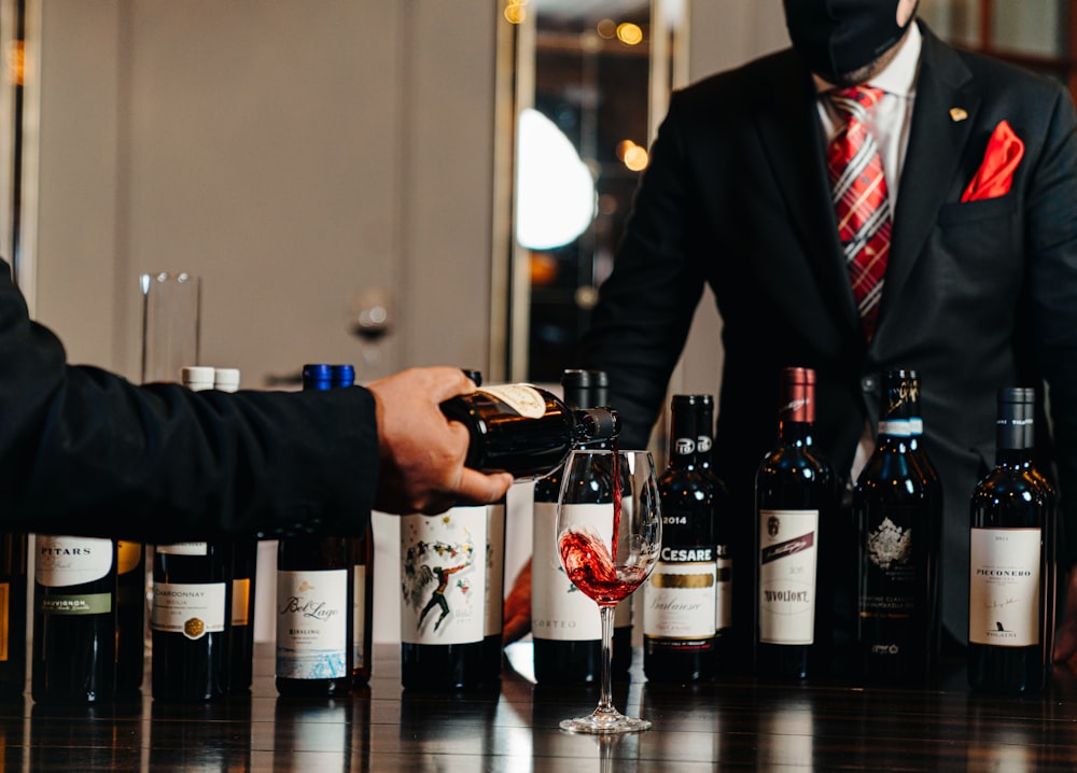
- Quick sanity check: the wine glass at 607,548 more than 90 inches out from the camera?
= nope
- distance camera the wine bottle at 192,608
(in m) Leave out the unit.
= 1.725
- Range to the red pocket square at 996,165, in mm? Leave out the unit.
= 2186
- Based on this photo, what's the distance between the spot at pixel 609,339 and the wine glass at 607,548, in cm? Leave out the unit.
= 67.4
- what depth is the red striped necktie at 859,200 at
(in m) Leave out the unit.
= 2.230
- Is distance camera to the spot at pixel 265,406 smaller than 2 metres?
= yep
